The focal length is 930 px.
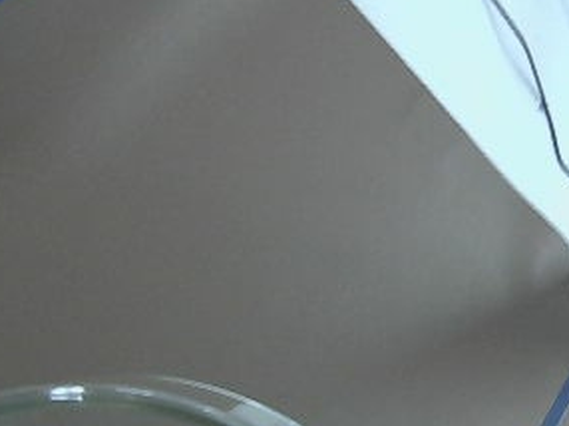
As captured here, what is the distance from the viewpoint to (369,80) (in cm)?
56.8

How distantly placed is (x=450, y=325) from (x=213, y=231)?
0.516 feet

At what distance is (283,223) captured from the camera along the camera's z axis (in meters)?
0.510

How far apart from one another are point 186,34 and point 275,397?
0.201 m

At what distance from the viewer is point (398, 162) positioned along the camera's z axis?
56.2 cm

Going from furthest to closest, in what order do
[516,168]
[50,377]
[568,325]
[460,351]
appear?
[516,168] → [568,325] → [460,351] → [50,377]

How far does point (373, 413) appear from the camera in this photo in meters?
0.503

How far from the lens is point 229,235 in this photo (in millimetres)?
493

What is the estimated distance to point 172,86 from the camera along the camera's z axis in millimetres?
501

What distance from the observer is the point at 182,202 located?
485 millimetres

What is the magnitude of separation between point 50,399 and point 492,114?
0.596 m

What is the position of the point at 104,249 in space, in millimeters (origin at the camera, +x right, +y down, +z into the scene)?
(-86, 18, 458)

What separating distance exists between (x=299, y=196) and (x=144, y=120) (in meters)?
0.095

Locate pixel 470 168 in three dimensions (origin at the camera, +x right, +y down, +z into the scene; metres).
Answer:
(0.120, -0.029, 0.589)

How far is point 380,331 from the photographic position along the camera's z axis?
0.521 metres

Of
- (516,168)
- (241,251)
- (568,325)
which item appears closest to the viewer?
(241,251)

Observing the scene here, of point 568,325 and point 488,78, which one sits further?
point 488,78

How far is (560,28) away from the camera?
2.748ft

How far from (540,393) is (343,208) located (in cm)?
17.4

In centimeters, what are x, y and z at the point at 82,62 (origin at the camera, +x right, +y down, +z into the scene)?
(-10.1, -7.6, 48.1)

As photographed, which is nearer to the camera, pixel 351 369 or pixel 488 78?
pixel 351 369
